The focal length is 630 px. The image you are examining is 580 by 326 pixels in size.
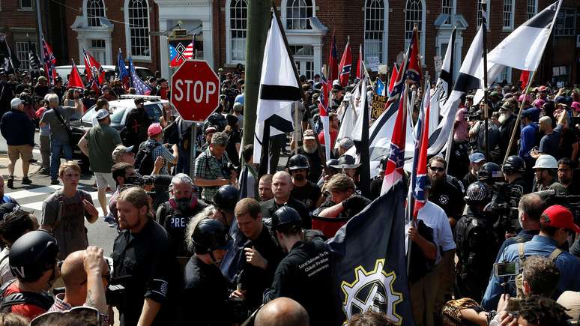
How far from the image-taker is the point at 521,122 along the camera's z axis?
1198 centimetres

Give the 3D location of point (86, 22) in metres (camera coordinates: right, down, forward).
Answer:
(-11.30, -7.78, 34.78)

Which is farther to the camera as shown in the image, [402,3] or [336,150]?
[402,3]

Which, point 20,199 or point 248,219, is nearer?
point 248,219

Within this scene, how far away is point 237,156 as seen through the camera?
429 inches

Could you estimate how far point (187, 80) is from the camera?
722 centimetres

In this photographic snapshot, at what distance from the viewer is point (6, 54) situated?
111ft

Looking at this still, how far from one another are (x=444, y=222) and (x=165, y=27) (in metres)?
28.7

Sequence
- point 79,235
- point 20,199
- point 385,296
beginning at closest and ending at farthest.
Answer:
point 385,296
point 79,235
point 20,199

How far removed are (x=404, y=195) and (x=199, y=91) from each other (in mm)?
3287

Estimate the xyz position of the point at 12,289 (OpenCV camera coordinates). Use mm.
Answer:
(-1647, 751, 3715)

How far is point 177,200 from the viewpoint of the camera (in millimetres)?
5930

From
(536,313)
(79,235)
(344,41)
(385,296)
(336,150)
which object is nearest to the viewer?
(536,313)

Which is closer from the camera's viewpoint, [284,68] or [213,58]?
[284,68]

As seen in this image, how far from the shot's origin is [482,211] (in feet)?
19.4

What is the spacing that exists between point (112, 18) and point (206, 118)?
29114 millimetres

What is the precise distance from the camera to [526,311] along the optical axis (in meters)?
3.13

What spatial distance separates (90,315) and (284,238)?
1677 millimetres

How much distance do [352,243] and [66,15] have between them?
35.0m

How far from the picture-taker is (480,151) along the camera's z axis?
1128cm

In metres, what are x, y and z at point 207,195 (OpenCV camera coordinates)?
(-1.08, 0.43, 8.16)

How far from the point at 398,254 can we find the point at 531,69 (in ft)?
16.1

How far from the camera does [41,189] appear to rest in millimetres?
13375
